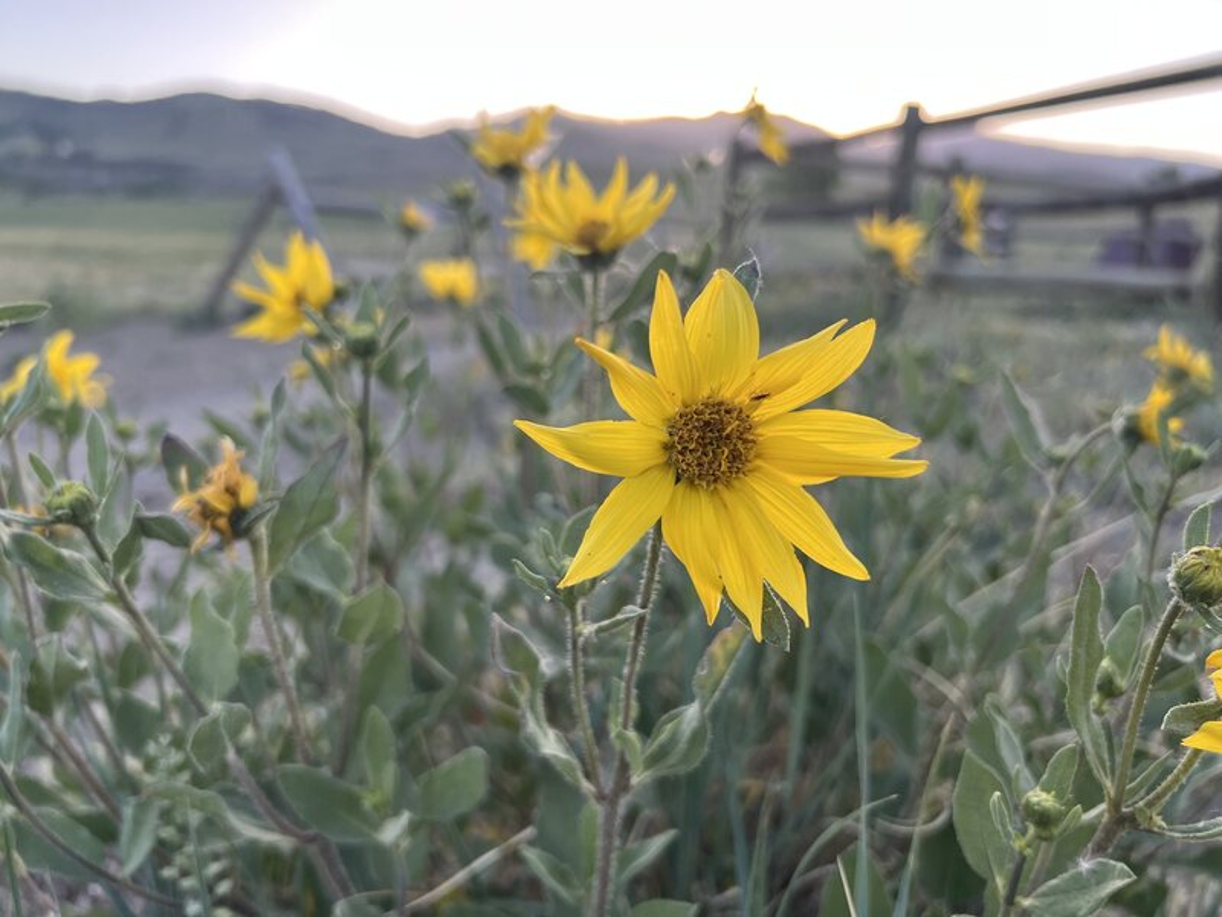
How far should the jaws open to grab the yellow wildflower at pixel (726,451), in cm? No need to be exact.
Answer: 7 cm
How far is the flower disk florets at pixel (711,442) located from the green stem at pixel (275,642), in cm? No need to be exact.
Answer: 11 cm
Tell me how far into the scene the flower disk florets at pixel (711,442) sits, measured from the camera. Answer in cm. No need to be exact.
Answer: 22 cm
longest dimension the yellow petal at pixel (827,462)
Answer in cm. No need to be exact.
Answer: 3 cm
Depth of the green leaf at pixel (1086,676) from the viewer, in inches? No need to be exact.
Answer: 9 in
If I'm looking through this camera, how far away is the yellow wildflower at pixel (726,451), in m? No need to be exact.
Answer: 0.22 m
